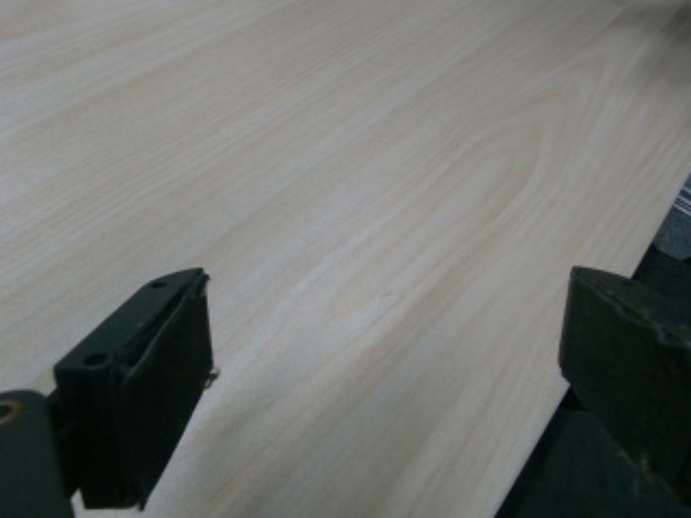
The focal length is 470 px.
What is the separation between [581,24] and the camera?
25.4cm

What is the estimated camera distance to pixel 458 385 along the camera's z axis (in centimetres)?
13.4

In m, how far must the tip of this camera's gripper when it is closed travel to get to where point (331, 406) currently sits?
0.037

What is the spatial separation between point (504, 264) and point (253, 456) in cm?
10.0

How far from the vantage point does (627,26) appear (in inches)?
10.20

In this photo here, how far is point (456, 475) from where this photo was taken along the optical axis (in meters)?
0.120

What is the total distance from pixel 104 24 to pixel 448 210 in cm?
16.6

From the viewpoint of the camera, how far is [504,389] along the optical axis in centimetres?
13.5

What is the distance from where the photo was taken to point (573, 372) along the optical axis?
90 millimetres

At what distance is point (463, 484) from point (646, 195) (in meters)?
0.143

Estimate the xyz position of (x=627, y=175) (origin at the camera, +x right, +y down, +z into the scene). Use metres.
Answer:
(0.118, -0.035, 0.193)

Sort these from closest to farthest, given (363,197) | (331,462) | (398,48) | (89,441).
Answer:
(89,441) → (331,462) → (363,197) → (398,48)

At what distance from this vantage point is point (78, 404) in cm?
6.3

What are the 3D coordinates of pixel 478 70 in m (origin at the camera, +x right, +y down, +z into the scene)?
(0.062, -0.088, 0.218)

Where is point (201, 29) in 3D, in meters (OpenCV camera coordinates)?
(-0.064, -0.102, 0.208)

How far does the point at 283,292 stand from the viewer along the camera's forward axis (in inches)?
5.60

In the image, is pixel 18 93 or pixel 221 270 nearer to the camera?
pixel 221 270

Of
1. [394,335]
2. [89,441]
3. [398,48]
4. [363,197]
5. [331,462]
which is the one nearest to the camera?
[89,441]

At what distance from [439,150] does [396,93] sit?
0.035 metres

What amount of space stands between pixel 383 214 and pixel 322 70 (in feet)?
0.263

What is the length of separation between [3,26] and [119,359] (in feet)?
0.648

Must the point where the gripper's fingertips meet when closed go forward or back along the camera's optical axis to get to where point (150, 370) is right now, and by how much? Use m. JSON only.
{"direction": "back", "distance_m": 0.043}

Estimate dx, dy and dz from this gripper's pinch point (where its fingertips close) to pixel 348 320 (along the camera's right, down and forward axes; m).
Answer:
(-0.010, 0.011, 0.027)

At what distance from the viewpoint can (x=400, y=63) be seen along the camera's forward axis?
213mm

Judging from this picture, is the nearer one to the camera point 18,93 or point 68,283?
point 68,283

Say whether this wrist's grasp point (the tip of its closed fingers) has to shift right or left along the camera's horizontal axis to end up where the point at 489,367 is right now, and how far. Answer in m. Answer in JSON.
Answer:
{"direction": "right", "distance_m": 0.032}

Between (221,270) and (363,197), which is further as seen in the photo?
(363,197)
